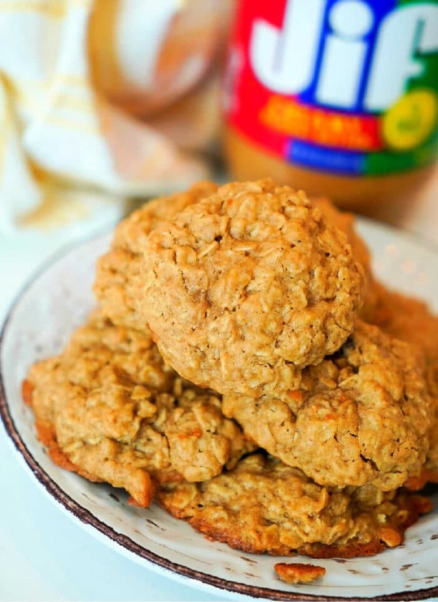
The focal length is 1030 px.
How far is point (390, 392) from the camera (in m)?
0.301
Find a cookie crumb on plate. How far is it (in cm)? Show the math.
Location: (298, 572)
Endpoints: (275, 571), (325, 573)
Span in the image = √((325 − 275)² + (573 − 571)²) = 50 px
Physical span ≈ 1.4 cm
Distance from the camera = focal length × physical span / span in the image = 1030 × 1.4 / 50 = 28.8 cm
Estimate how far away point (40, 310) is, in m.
0.363
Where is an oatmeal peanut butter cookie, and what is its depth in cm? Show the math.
Location: (292, 512)
Endpoints: (157, 495), (427, 510)
Span in the image = √((427 − 157)² + (510 − 495)²) = 270 px
Physical span ≈ 7.9 cm
Distance from the camera = focal length × physical span / span in the image = 1030 × 7.9 / 270 = 30.1 cm
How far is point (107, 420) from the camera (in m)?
0.304
